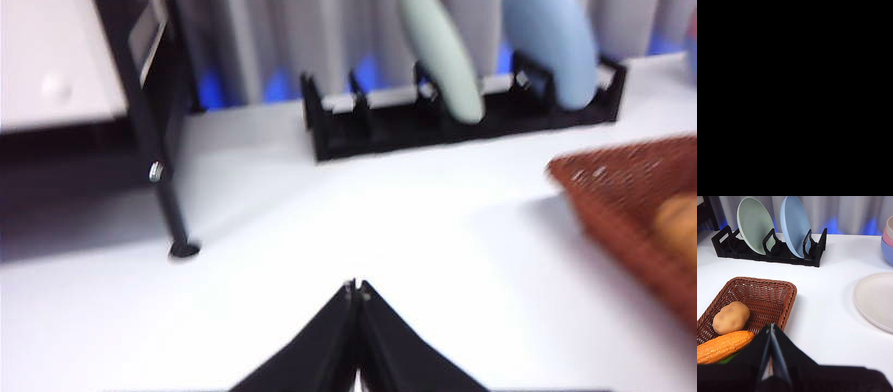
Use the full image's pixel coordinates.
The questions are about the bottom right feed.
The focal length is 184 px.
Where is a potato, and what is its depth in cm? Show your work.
Pixel: (731, 317)
Edges: (712, 322), (750, 313)
Size in pixels = sqrt((750 - 712)^2 + (322 - 313)^2) = 39 px
Physical size ≈ 8.4 cm
Depth = focal length * physical size / size in pixels = 184 * 8.4 / 39 = 39.6 cm
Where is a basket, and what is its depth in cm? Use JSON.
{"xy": [771, 286], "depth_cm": 46.9}
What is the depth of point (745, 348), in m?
0.09
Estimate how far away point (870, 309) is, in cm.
43.9
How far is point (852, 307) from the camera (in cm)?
45.8
